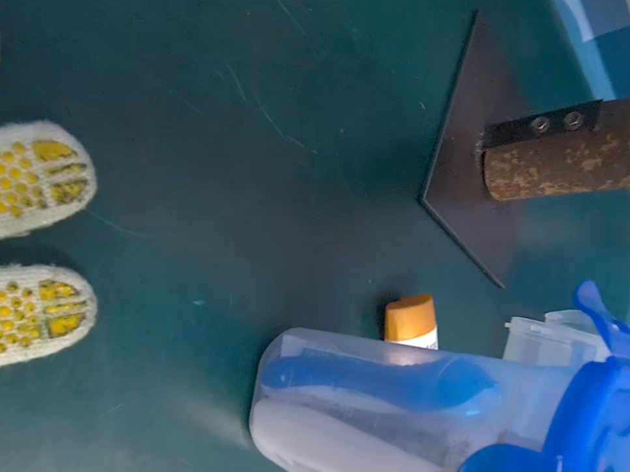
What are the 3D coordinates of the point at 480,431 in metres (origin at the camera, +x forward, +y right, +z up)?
(0.124, 0.050, -0.055)

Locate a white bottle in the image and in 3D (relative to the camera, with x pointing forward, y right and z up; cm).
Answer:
[319,449], at (16.5, 0.2, -8.0)

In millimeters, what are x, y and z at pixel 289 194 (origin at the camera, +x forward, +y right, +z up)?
(221, -12, 17)

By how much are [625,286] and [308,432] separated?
65.9 cm

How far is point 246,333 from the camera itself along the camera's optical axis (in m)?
0.20

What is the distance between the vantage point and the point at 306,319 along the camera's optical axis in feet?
0.75

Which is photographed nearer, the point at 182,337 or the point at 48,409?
the point at 48,409

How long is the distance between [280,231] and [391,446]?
11.0 centimetres

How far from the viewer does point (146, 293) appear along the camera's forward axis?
0.17 metres

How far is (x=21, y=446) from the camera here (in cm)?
14.4

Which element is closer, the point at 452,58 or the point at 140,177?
the point at 140,177

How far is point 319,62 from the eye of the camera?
0.23 metres

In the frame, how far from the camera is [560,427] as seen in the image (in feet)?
0.35

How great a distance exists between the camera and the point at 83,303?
0.506ft

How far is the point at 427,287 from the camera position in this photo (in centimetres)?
30.0

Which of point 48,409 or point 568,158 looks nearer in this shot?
point 48,409

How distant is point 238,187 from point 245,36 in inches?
2.36

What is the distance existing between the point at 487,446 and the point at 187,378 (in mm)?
124
